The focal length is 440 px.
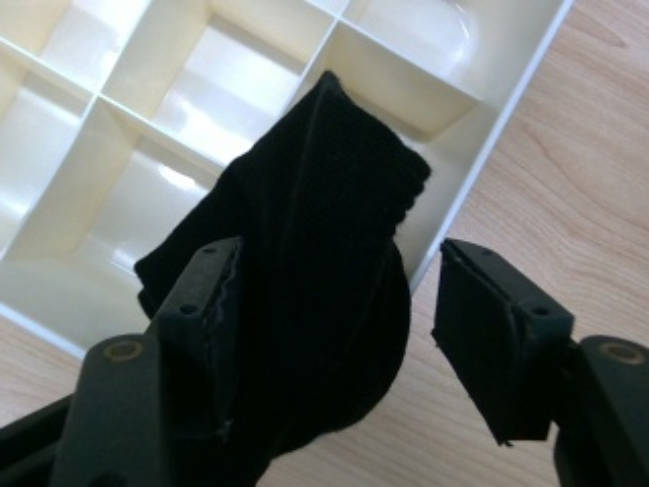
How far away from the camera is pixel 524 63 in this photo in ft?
0.430

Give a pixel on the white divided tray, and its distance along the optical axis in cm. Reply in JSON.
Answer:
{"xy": [499, 126], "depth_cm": 12.6}

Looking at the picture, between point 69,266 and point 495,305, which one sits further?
point 69,266

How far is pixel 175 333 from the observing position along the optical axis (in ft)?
0.224

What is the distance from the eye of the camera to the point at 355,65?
0.176 metres

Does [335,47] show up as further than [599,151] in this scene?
No

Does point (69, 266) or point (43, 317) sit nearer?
point (43, 317)

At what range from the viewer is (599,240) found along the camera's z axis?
0.682 ft

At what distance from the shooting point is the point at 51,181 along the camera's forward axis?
14.6 centimetres

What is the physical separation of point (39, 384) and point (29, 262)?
0.065 m

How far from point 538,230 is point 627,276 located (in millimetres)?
47

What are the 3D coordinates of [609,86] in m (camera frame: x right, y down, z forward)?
(0.132, -0.073, 0.210)

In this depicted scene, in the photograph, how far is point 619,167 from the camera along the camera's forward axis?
0.687 feet

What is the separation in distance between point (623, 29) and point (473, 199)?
0.109 metres

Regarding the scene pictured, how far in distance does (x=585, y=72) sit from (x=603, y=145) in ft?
0.115

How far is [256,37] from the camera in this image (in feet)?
0.643

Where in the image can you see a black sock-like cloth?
(321, 203)

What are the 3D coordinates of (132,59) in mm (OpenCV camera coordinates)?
(-69, -66, 155)

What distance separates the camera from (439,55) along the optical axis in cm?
20.3
